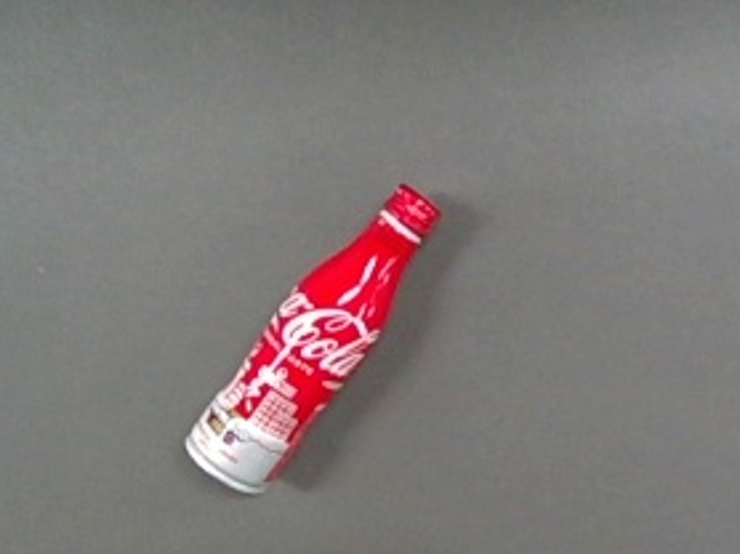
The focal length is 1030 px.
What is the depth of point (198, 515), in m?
0.599
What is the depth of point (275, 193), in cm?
57.2
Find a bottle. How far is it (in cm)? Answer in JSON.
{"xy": [328, 323], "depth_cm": 53.5}
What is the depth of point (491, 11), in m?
0.554
